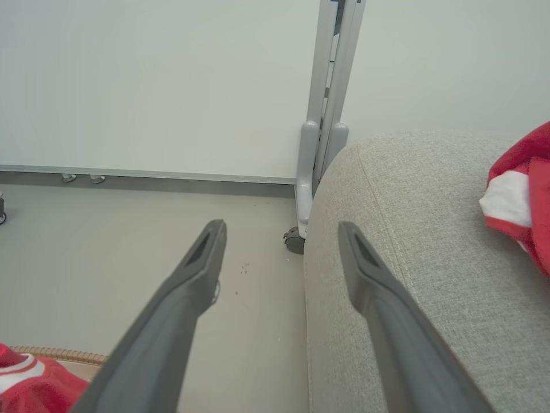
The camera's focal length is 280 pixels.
- Depth to the surface at (424, 17), please.
A) 508mm
B) 165mm
C) 94mm
D) 290mm
- A
- Give me the range from the camera to the surface at (236, 184).
A) 548mm
B) 833mm
- B
- When you look at this picture and think about how far things are from the camera, which would you say is nearer, the surface at (52, 323) or the surface at (244, 155)?
A) the surface at (244, 155)
B) the surface at (52, 323)
- B
- What depth would a depth sensor at the camera report for the surface at (272, 217)?
A) 281mm
B) 174mm
C) 727mm
D) 452mm
- C
- Distance of the surface at (319, 141) from the lens?
A) 997mm
B) 669mm
C) 1485mm
- B
- The surface at (112, 271) — depth?
A) 280mm
B) 581mm
C) 1203mm
D) 135mm
- B
